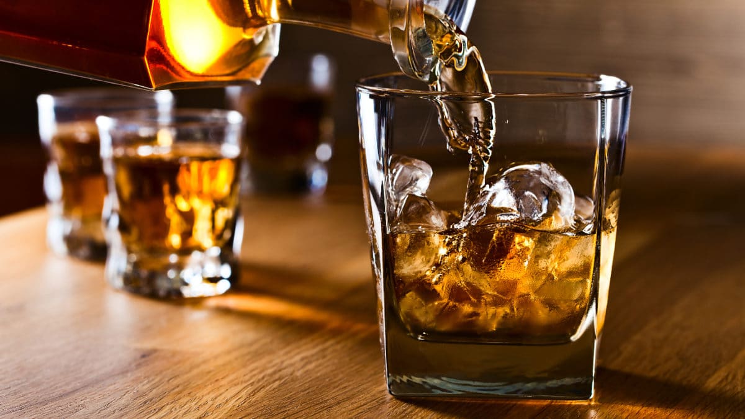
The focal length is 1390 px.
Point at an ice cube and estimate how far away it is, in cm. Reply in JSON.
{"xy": [526, 199], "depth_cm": 41.1}
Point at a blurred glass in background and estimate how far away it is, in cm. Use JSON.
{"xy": [81, 162], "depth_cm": 61.6}
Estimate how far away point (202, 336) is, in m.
0.485
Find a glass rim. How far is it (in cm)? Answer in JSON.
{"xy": [523, 95], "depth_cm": 39.9}
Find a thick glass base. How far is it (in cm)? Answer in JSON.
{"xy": [488, 367], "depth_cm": 41.9}
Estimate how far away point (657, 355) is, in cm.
46.8
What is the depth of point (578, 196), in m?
0.418
